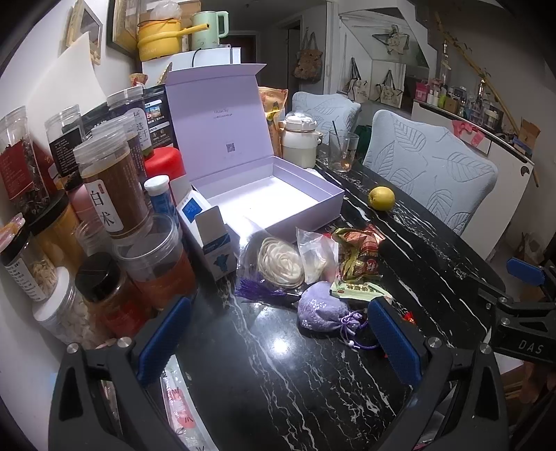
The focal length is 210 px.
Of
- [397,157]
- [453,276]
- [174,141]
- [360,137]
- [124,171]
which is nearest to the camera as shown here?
[124,171]

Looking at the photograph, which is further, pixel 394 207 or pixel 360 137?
pixel 360 137

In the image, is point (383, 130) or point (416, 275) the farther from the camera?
point (383, 130)

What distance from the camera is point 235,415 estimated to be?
6.28 inches

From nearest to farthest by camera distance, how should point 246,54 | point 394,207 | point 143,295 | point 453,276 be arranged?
point 143,295 → point 453,276 → point 394,207 → point 246,54

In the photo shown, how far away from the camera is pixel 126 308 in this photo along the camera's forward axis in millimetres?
186

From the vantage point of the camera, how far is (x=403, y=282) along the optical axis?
28.9cm

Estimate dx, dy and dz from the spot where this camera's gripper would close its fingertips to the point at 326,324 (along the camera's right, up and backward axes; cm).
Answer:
(5.6, -6.8, -9.3)

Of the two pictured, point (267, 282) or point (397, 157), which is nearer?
point (267, 282)

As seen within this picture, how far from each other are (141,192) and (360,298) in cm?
26.9

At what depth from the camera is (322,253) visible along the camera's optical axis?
0.275 m

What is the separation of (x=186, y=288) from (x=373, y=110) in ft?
8.706

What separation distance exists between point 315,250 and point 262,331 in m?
0.125

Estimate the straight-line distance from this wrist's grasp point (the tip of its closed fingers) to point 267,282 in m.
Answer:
0.139

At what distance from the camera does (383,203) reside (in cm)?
40.5

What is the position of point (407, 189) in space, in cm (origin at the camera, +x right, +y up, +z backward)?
(39.4, 13.6, -55.0)

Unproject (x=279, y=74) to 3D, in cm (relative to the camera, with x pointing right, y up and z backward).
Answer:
(4.2, 256.7, -270.0)

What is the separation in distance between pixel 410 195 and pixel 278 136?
418mm

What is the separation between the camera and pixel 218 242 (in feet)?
0.858

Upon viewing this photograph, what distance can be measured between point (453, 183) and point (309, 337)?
0.539m

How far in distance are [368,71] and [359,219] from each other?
7.858 ft

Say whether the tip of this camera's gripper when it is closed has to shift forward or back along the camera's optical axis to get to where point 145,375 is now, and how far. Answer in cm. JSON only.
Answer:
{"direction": "back", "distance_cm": 7.7}

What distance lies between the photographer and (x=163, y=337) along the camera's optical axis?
7.4cm

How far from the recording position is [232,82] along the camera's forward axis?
1.288 feet

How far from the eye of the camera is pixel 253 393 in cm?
18.1

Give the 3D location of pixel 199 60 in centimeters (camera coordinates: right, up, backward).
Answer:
(-37.8, 85.6, -73.4)

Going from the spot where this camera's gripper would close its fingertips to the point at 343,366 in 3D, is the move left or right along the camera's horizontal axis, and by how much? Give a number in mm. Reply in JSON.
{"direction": "right", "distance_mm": 77}
